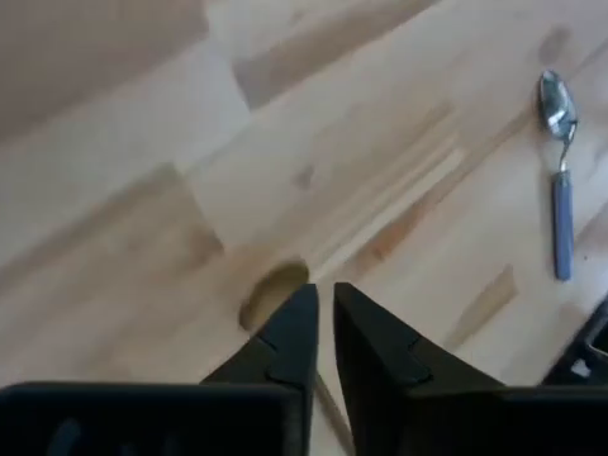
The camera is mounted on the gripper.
Measure the straight-line distance from point (337,52) to point (13,94). [inches] Number only.

5.2

Is the gap between the camera and point (48,146) smaller than 9in? Return a boolean.

True

Report the depth value at point (357,354). [inches] Number only.

3.1

depth from camera for point (14,183)
[inches] Number only.

5.1

need distance point (14,183) to point (48,146)
[inches] Number only.

0.6

Is point (13,94) more in the foreground than point (337,52)? Return a boolean.

True

Using depth, how far is point (108,209) from point (357,354)? [inches] Number only.

4.4

